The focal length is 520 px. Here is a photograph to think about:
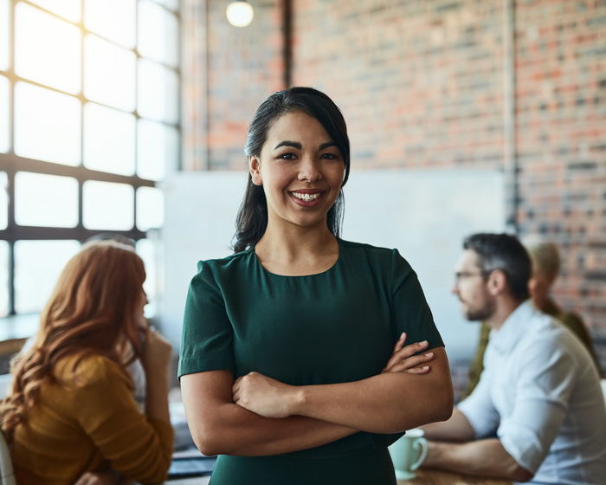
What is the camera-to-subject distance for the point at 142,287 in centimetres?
171

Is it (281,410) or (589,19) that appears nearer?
(281,410)

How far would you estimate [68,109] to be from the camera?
3.62m

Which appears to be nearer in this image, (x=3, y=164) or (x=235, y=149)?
(x=3, y=164)

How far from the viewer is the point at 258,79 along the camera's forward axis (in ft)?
14.5

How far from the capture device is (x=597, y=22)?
11.6 feet

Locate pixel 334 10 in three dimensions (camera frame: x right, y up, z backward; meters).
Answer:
(0.27, 1.96, -4.39)

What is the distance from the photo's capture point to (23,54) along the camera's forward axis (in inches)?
127

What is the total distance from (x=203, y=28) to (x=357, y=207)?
7.20 feet

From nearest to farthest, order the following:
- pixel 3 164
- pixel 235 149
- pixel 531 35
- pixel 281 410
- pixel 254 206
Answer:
pixel 281 410, pixel 254 206, pixel 3 164, pixel 531 35, pixel 235 149

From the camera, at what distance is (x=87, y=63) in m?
3.77

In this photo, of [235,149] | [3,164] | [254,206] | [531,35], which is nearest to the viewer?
[254,206]

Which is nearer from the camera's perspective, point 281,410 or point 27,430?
point 281,410

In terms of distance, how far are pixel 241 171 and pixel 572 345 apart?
320cm

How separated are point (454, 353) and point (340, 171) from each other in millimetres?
2804

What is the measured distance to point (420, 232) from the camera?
3.60 metres

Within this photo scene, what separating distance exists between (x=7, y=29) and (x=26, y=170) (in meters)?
0.84

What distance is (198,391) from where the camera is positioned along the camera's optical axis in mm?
1019

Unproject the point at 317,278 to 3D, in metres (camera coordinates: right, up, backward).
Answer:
(0.03, -0.08, -1.09)

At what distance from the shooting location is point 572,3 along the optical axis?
3.62m

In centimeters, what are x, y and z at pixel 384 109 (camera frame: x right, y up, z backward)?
(67, 108, -421)

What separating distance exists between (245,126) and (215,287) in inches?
138

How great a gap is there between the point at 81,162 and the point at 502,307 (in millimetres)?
3023
